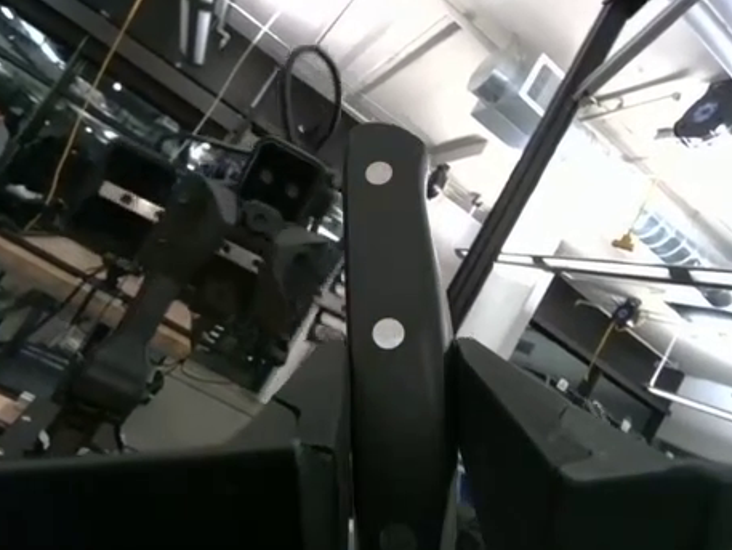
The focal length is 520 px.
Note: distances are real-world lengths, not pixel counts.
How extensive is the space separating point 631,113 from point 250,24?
3.278 meters

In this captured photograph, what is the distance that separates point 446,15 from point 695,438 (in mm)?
4769

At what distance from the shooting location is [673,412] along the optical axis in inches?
213.88

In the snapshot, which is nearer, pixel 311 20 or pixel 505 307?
pixel 311 20

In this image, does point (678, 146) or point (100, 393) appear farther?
point (678, 146)

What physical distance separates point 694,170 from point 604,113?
64.6cm

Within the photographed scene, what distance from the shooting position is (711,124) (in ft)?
8.363

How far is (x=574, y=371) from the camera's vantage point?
549.7cm

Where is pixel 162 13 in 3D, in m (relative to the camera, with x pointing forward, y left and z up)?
(4.373, 1.724, 2.214)

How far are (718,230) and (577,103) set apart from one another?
11.275 ft

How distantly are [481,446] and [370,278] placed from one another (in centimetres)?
3.8

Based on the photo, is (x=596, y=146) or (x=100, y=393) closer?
(x=100, y=393)

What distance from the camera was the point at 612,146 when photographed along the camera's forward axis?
349.5 centimetres

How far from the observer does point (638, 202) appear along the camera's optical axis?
11.398 ft

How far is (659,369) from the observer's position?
218.65 inches

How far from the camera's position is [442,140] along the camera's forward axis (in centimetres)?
463.6

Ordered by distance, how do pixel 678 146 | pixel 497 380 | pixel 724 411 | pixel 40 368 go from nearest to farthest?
pixel 497 380 → pixel 40 368 → pixel 678 146 → pixel 724 411

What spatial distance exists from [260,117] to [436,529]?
4.901 meters

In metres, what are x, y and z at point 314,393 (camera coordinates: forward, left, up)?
(0.079, 0.008, -0.018)

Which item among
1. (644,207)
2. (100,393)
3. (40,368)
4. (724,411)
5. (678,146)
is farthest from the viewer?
(724,411)

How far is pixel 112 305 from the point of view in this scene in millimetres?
1800

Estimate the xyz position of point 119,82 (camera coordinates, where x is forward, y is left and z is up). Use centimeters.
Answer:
(430.8, 205.6, 160.3)

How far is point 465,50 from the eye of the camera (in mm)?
3450
